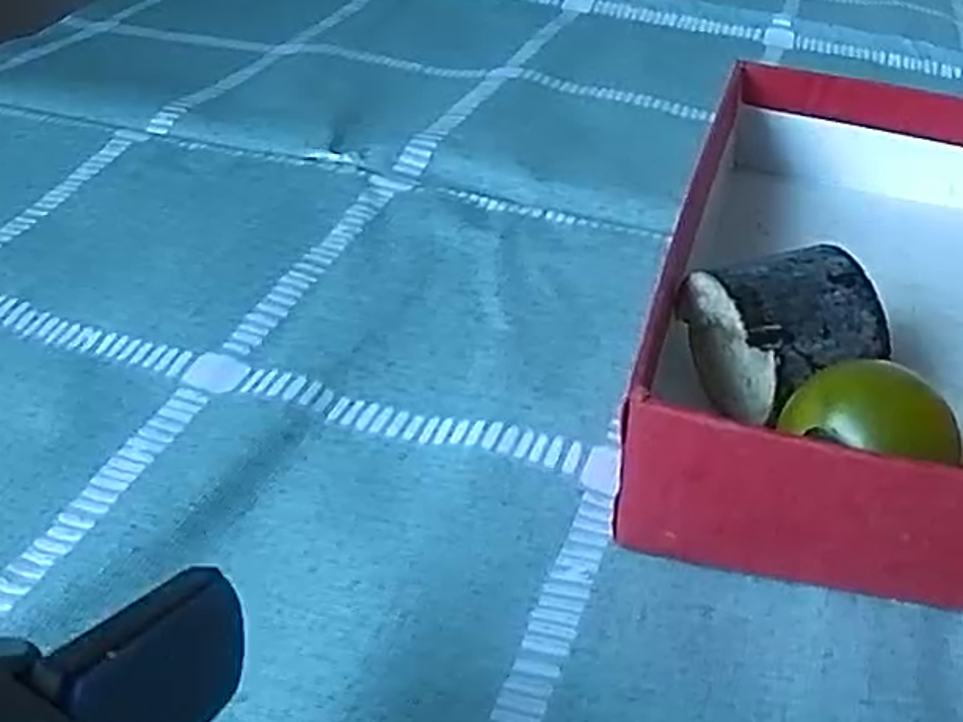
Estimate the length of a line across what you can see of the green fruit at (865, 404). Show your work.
True size ~ 3.1 cm
Edge pixels: (793, 393), (955, 418)
Size in pixels = sqrt((955 - 793)**2 + (418 - 393)**2) = 164 px
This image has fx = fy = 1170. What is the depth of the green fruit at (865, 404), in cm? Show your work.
Depth = focal length * true size / size in pixels = 1170 * 3.1 / 164 = 22.1 cm
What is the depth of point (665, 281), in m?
0.23
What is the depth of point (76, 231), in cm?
29.3
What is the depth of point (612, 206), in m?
0.34
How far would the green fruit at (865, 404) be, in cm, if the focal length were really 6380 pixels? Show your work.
Depth = focal length * true size / size in pixels = 6380 * 3.1 / 164 = 120.6 cm
